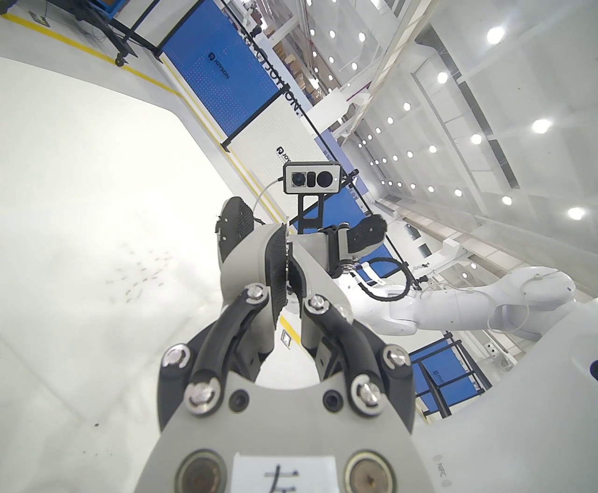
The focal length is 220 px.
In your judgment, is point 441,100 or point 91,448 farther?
point 441,100

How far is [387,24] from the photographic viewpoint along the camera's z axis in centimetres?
373.5

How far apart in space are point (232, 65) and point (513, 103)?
420.3 cm

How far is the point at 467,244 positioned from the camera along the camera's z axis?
212.82 inches

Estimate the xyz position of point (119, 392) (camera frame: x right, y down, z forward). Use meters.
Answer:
(-0.165, 0.140, 0.203)

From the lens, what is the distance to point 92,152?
1.031ft

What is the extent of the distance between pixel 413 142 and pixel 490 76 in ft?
8.565

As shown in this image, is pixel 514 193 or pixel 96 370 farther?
pixel 514 193

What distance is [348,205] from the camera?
3.026 metres

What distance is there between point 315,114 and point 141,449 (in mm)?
5860

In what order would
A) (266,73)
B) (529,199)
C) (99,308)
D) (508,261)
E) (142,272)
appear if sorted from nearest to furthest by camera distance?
1. (99,308)
2. (142,272)
3. (266,73)
4. (529,199)
5. (508,261)

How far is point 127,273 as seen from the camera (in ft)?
0.890

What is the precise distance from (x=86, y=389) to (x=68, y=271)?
4.55 inches

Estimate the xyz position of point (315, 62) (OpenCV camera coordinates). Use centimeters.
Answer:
(68.4, -509.5, 597.1)

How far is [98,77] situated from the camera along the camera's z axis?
5.016 feet

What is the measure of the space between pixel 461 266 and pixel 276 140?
562.4cm

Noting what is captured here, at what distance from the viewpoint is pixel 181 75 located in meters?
2.815

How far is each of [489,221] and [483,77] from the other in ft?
10.450

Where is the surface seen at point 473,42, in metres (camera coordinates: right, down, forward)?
(2.775, -3.120, 3.031)

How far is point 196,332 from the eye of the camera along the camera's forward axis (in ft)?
1.048

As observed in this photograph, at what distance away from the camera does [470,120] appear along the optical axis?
13.209 feet

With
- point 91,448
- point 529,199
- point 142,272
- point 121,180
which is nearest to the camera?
point 91,448

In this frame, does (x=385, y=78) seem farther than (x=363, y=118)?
No
